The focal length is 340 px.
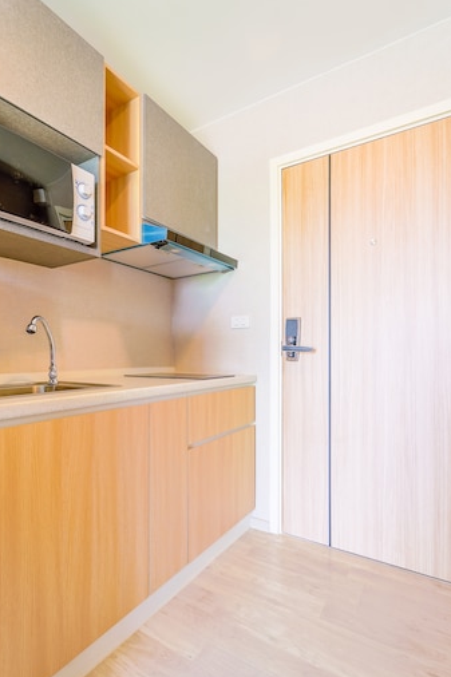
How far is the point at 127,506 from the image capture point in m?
1.14

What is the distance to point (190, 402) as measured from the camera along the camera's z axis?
146 centimetres

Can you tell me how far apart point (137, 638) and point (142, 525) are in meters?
0.40

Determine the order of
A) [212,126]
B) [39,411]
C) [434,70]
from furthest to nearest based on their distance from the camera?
[212,126]
[434,70]
[39,411]

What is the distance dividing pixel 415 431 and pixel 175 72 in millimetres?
2201

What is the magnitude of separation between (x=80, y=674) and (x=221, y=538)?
2.64 feet

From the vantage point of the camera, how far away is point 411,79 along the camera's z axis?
1.66 metres

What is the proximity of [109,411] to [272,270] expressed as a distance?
4.11 feet

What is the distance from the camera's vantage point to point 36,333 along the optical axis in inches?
62.9

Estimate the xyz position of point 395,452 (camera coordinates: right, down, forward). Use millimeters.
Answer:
(817, 552, 1630)

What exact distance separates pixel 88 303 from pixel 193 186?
89cm

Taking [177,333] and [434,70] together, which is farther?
[177,333]

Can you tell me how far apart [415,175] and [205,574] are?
210cm

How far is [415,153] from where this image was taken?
1.65 metres

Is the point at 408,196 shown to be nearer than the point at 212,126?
Yes

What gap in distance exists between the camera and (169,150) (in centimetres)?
184

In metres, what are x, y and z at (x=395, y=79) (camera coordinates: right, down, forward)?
(0.82, -1.25, 1.70)

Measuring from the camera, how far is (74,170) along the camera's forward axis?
1.37 meters

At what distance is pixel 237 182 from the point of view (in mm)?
2148

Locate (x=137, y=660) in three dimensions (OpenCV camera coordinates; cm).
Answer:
(-29, 106, 109)

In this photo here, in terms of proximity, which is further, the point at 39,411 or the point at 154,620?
the point at 154,620

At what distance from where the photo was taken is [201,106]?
2122 mm

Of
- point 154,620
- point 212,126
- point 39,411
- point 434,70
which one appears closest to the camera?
point 39,411
